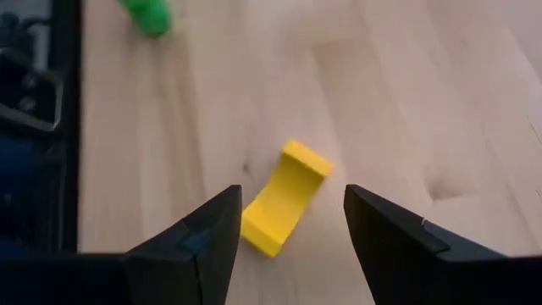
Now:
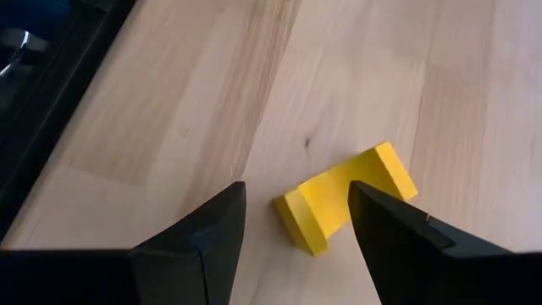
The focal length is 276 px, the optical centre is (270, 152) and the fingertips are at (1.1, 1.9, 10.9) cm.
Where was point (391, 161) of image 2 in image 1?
[303, 154]
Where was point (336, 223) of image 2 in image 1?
[288, 228]
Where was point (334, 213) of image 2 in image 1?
[282, 220]
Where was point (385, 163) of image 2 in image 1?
[299, 158]
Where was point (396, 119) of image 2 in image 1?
[307, 109]
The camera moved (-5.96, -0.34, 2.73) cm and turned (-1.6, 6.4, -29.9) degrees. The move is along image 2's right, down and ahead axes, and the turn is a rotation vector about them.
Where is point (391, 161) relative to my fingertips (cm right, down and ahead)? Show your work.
Match in image 1: (303, 154)
Lens distortion: small
Without the rotation = (303, 154) rotated by (1.6, -6.4, 29.9) degrees = (270, 155)
Parallax in x = 270 - 391 = -121 px
Pixels from centre = 270 - 270 = 0 px
Depth = (focal length * move right - pixels from centre * move ahead) / parallax = (276 * (-5.96) - 0 * 2.73) / (-121) = (-1644.96 - 0) / (-121) = -1644.96 / (-121) = 13.6 cm
Right of the camera = (x - centre x) * depth / focal length = (391 - 270) * 13.6 / 276 = 6.0 cm
Down from the camera = (y - centre y) * depth / focal length = (161 - 152) * 13.6 / 276 = 0.4 cm
From the fingertips = (right, down, depth) - fingertips = (6.0, 0.4, 13.6) - (1.1, 1.9, 10.9) = (4.9, -1.5, 2.7) cm
Between the fingers? no
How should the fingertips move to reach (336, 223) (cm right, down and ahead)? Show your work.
Match in image 1: (288, 228)
Lens distortion: small
Without the rotation = (288, 228) rotated by (1.6, -6.4, 29.9) degrees = (220, 212)
Parallax in x = 220 - 336 = -116 px
Pixels from centre = 220 - 270 = -50 px
Depth = (focal length * move right - pixels from centre * move ahead) / parallax = (276 * (-5.96) - (-50) * 2.73) / (-116) = (-1644.96 - (-136.5)) / (-116) = -1508.46 / (-116) = 13.0 cm
Right of the camera = (x - centre x) * depth / focal length = (336 - 270) * 13.0 / 276 = 3.1 cm
Down from the camera = (y - centre y) * depth / focal length = (223 - 152) * 13.0 / 276 = 3.3 cm
From the fingertips = (right, down, depth) - fingertips = (3.1, 3.3, 13.0) - (1.1, 1.9, 10.9) = (2.0, 1.4, 2.1) cm
Between the fingers? no
